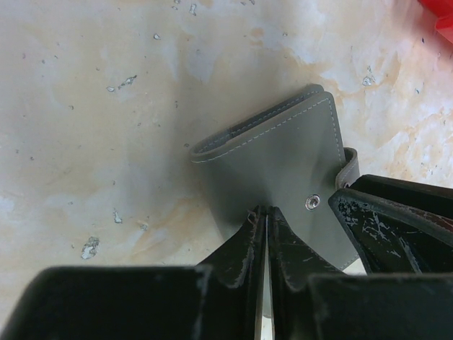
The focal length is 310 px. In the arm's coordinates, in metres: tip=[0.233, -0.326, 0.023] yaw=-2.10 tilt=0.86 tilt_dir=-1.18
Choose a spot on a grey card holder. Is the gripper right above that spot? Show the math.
Grey card holder: at (278, 162)
Spot straight below the gripper: (248, 205)
Offset right in the picture ≈ 0.005 m
Offset up in the picture ≈ 0.025 m
Picture right, in the arm's axes = (cos(yaw), sin(yaw)) = (cos(-2.10), sin(-2.10)) = (-0.505, -0.863)
Picture up, in the arm's axes = (-sin(yaw), cos(yaw)) = (0.863, -0.505)
Move = offset right · picture right + offset up · picture up = 0.005 · (-0.505, -0.863) + 0.025 · (0.863, -0.505) = (0.019, -0.017) m
New position = tip + move = (0.233, -0.326) + (0.019, -0.017) = (0.252, -0.343) m
Distance to move = √(0.019² + (-0.017)²) = 0.025 m
Lined up (within 0.02 m)? 0.025 ≥ 0.02, so no
